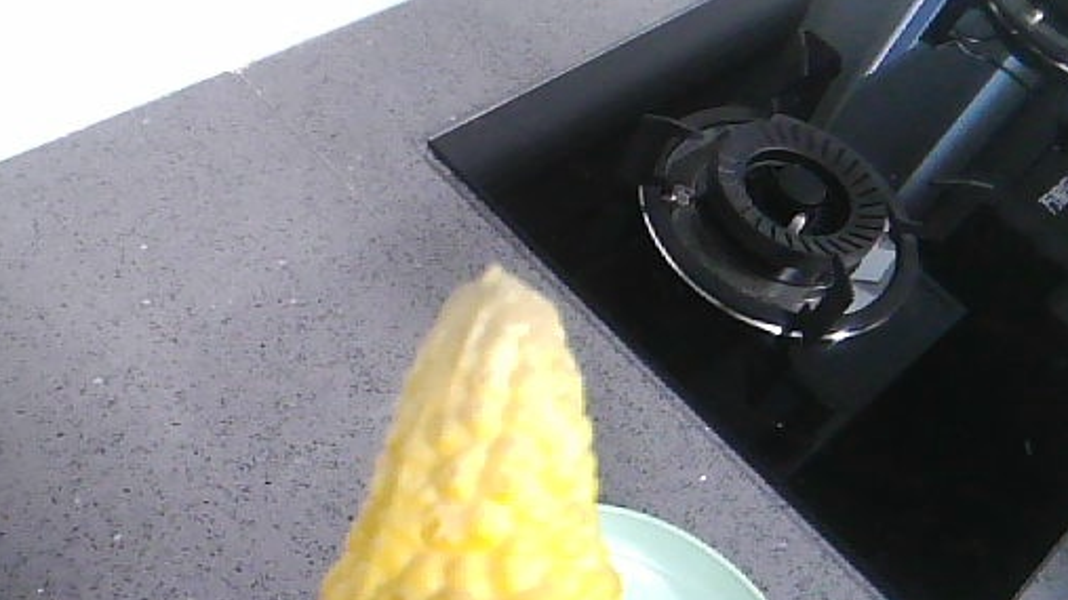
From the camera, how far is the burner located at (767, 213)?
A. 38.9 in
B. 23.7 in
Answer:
B
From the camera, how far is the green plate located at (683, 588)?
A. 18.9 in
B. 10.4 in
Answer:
A
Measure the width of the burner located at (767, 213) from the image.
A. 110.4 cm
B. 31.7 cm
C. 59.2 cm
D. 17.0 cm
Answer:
D
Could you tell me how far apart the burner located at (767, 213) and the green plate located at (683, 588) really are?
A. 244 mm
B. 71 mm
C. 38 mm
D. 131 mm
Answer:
A
